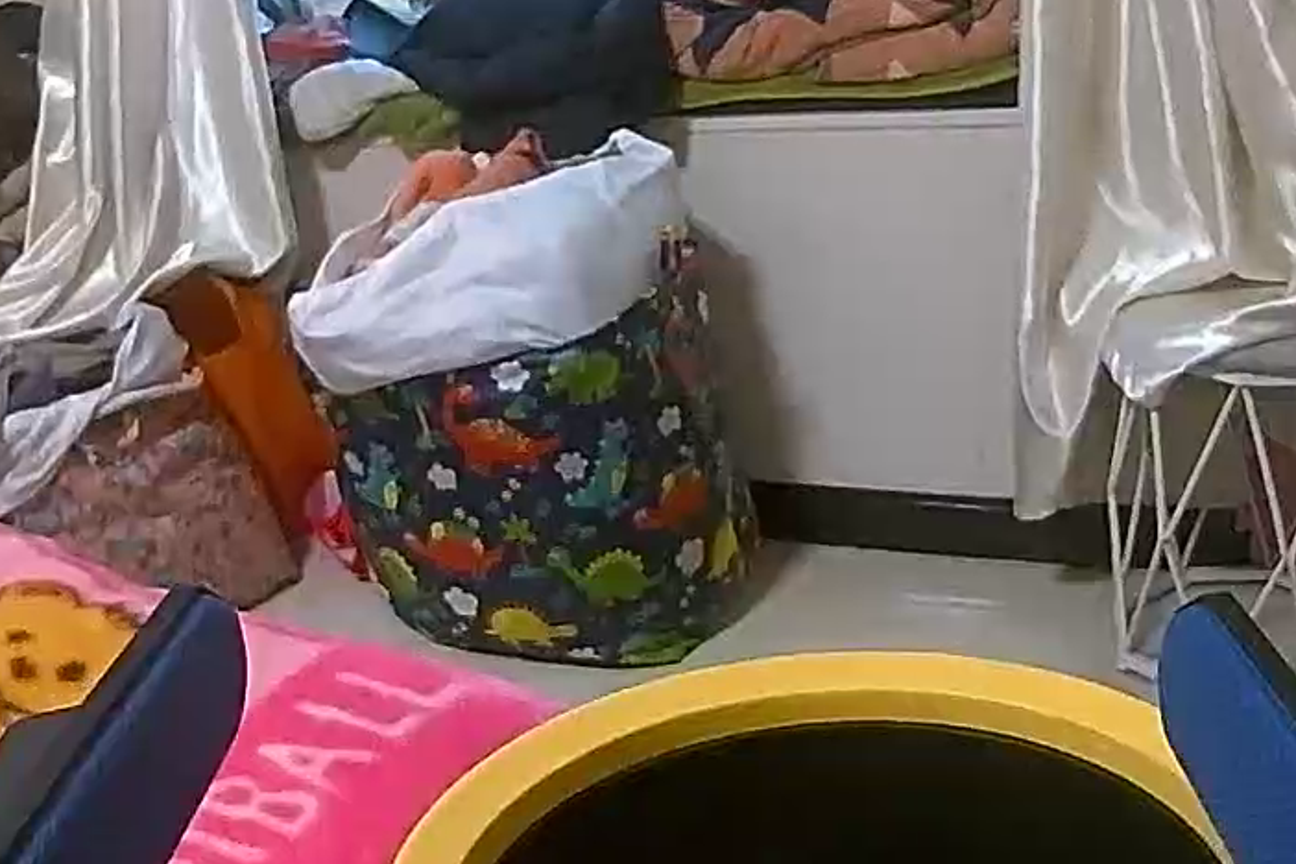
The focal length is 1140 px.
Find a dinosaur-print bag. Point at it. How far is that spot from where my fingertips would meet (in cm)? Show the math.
Where the fingertips would meet: pixel (714, 599), depth ≈ 12.9 cm
Dinosaur-print bag: pixel (541, 506), depth ≈ 129.8 cm
Ahead = object depth − fingertip depth = 129.8 − 12.9 = 116.9 cm
Right of the fingertips ≈ -19.1 cm
Down from the fingertips ≈ 22.0 cm
Distance = √(ahead² + right² + down²) = √(116.9² + (-19.1)² + 22.0²) = 120.5 cm
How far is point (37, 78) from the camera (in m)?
1.865
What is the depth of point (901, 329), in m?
1.543
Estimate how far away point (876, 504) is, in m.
1.621
